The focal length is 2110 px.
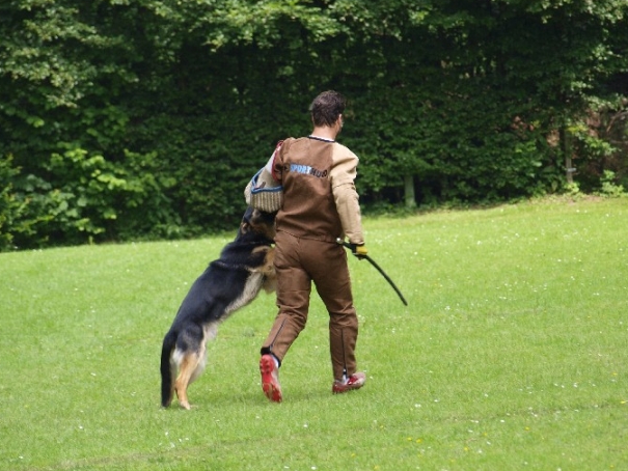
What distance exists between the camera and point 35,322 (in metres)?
24.5

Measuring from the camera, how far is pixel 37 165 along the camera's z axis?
40385 mm

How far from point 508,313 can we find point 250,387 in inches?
198

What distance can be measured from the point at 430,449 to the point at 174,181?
29.1 meters

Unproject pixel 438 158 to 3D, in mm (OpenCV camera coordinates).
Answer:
(2509, -1558, 42457)

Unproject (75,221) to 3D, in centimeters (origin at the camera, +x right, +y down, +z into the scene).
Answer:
(-455, -27, 4021)

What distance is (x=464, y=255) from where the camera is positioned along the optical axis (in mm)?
28931

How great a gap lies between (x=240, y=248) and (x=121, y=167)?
79.5 feet

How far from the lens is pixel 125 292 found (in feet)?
88.9

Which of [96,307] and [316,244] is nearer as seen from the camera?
[316,244]

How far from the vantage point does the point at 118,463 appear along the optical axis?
42.9 ft

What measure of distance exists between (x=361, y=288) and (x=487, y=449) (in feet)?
45.7

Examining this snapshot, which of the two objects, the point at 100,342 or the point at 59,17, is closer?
the point at 100,342

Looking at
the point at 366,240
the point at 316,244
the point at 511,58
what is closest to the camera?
the point at 316,244

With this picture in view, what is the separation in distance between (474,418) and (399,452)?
1.59m

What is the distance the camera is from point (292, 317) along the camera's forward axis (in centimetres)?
1555

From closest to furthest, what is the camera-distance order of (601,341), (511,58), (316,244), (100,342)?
(316,244) < (601,341) < (100,342) < (511,58)

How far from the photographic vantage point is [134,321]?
24.1 m

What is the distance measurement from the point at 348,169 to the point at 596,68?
1055 inches

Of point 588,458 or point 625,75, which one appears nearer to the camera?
point 588,458

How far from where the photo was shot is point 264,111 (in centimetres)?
4228

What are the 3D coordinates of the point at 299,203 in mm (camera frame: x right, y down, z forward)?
(-106, -230, 15333)

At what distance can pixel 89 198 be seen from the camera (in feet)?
133
